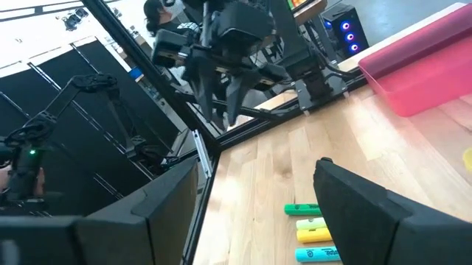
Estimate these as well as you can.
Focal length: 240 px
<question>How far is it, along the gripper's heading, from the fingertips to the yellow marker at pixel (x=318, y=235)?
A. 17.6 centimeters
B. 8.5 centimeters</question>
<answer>A</answer>
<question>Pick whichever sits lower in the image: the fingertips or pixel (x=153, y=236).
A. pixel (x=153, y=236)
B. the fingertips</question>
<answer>A</answer>
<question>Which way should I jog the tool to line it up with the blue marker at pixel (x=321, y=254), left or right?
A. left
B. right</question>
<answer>B</answer>
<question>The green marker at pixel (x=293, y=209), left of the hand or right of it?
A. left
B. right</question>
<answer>B</answer>
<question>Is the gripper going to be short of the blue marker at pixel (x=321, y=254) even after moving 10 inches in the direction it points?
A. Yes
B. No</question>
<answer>B</answer>
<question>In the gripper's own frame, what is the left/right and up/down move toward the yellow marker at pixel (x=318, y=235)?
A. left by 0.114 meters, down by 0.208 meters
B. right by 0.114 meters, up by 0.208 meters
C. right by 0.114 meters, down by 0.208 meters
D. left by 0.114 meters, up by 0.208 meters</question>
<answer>C</answer>
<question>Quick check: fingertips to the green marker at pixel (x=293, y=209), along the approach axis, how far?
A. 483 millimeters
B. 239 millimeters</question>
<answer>B</answer>
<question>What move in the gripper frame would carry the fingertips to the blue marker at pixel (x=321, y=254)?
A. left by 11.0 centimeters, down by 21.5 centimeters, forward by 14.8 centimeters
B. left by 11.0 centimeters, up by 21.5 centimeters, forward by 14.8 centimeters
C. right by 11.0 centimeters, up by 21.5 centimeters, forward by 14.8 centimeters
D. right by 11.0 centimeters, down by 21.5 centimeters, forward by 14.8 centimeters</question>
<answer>D</answer>
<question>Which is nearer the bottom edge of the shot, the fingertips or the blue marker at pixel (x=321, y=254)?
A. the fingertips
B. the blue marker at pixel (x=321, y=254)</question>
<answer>B</answer>
